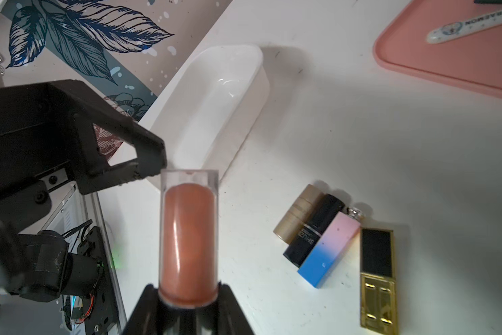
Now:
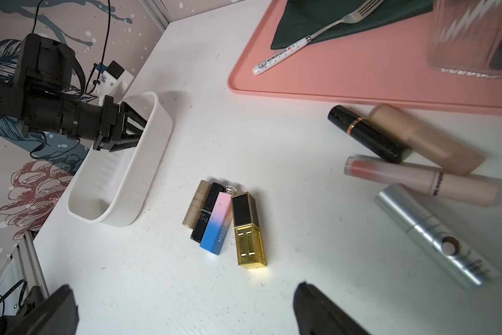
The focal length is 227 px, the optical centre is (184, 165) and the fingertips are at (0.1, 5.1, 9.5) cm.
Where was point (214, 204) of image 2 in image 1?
[327, 225]
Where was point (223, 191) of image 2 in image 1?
[344, 213]
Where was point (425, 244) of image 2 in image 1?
out of view
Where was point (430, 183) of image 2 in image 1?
out of view
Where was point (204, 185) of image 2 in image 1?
[313, 193]
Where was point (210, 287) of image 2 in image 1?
[301, 322]
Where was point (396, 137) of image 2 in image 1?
out of view
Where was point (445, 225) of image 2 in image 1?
out of view
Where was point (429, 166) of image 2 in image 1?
out of view
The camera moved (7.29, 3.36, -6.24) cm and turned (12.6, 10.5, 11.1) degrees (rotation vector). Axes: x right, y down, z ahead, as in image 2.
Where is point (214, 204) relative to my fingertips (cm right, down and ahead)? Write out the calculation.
Same point in image 1: (327, 225)
Lens distortion: small
Corrected for the turn = (327, 225) rotated by (-12.6, -10.5, -11.1) degrees = (295, 248)
Shift in x = 295 - 214 = 81 px
Pixels from centre = 295 - 184 = 111 px
Depth = (focal length * move right - pixels from centre * move ahead) / shift = (227 * 7.29 - 111 * (-6.24)) / 81 = (1654.83 - (-692.64)) / 81 = 2347.47 / 81 = 29.0 cm
Right of the camera ~ 3.7 cm
Down from the camera ~ 4.5 cm
From the fingertips = (right, down, depth) - fingertips = (3.7, 4.5, 29.0) - (0.1, 5.1, 9.5) = (3.6, -0.6, 19.5) cm
Between the fingers? no
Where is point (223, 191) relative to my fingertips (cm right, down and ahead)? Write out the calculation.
Same point in image 1: (344, 213)
Lens distortion: small
Corrected for the turn = (344, 213) rotated by (-12.6, -10.5, -11.1) degrees = (305, 233)
Shift in x = 305 - 223 = 82 px
Pixels from centre = 305 - 184 = 121 px
Depth = (focal length * move right - pixels from centre * move ahead) / shift = (227 * 7.29 - 121 * (-6.24)) / 82 = (1654.83 - (-755.04)) / 82 = 2409.87 / 82 = 29.4 cm
Right of the camera ~ 4.9 cm
Down from the camera ~ 3.1 cm
From the fingertips = (right, down, depth) - fingertips = (4.9, 3.1, 29.4) - (0.1, 5.1, 9.5) = (4.8, -2.0, 19.9) cm
Between the fingers? no
